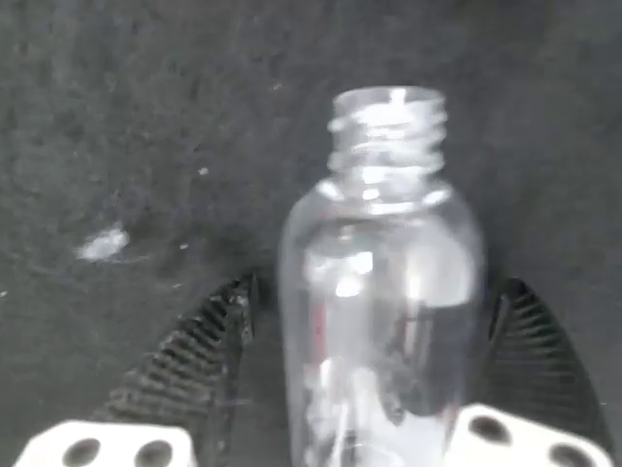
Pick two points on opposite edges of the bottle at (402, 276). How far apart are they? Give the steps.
True span ≈ 5.3 cm
Edges: (279, 276), (482, 276)
Span in the image = 482 − 279 = 203 px
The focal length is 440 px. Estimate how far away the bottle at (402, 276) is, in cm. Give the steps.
Depth = focal length × true span ÷ span in the image = 440 × 5.3 ÷ 203 = 11.5 cm
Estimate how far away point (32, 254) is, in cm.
11.7
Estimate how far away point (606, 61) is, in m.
0.097
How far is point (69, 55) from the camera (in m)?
0.096
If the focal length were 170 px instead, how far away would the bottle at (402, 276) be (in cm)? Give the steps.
Depth = focal length × true span ÷ span in the image = 170 × 5.3 ÷ 203 = 4.4 cm
